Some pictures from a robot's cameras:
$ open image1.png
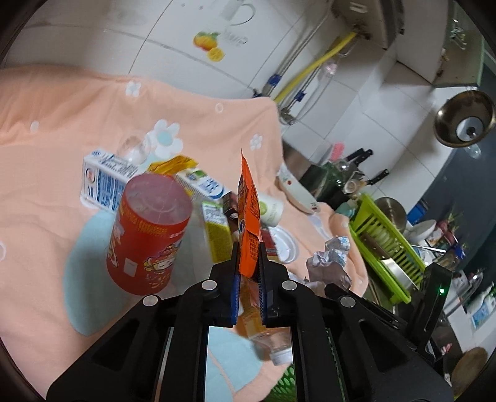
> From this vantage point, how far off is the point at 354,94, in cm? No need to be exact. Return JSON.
{"estimate_cm": 58}
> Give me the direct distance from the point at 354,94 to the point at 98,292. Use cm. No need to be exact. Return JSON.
{"estimate_cm": 87}
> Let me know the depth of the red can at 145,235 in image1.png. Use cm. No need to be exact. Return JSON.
{"estimate_cm": 11}
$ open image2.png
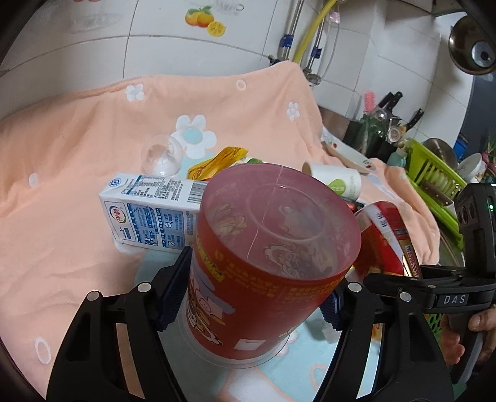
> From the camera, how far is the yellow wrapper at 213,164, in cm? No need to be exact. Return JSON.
{"estimate_cm": 22}
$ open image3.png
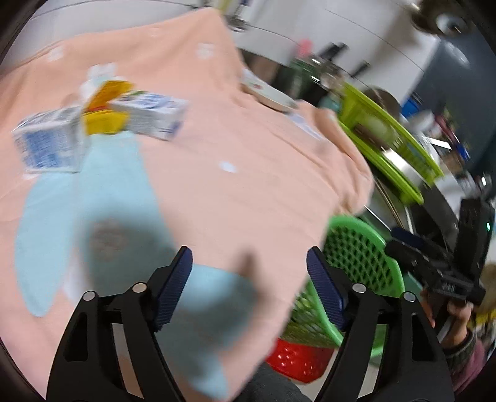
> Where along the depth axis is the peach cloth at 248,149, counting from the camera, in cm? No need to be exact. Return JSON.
{"estimate_cm": 29}
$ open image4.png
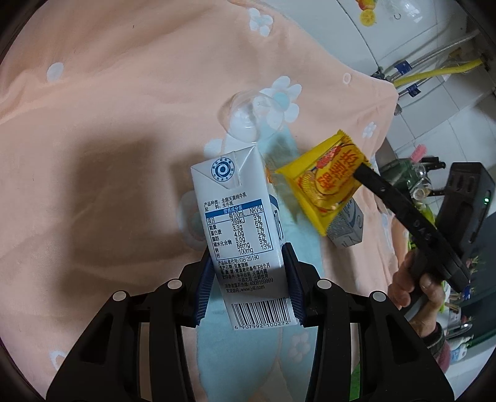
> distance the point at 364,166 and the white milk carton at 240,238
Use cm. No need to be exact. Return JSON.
{"estimate_cm": 15}
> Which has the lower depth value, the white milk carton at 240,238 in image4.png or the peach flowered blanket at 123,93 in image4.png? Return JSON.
{"estimate": "white milk carton"}
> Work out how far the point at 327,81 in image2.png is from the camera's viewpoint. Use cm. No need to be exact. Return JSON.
{"estimate_cm": 57}
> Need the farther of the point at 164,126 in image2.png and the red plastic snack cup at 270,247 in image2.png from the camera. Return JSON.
{"estimate": "point at 164,126 in image2.png"}
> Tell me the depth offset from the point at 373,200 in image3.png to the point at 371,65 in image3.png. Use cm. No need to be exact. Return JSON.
{"estimate_cm": 14}
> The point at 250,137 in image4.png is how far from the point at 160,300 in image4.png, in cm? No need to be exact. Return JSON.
{"estimate_cm": 21}
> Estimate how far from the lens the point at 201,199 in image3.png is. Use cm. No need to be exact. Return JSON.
{"estimate_cm": 20}
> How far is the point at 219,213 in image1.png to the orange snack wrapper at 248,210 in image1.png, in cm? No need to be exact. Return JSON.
{"estimate_cm": 15}
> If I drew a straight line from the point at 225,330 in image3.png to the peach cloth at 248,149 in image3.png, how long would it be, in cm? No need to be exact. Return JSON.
{"estimate_cm": 25}
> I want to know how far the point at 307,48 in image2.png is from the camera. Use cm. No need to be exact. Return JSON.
{"estimate_cm": 43}
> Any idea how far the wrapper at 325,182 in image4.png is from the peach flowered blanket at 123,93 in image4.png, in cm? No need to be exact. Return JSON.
{"estimate_cm": 22}
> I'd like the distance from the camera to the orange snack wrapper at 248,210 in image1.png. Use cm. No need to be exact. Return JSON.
{"estimate_cm": 12}
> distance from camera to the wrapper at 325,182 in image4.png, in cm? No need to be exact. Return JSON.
{"estimate_cm": 19}
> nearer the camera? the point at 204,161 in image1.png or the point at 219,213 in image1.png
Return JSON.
{"estimate": "point at 219,213 in image1.png"}
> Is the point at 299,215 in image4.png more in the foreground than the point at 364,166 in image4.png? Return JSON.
{"estimate": false}
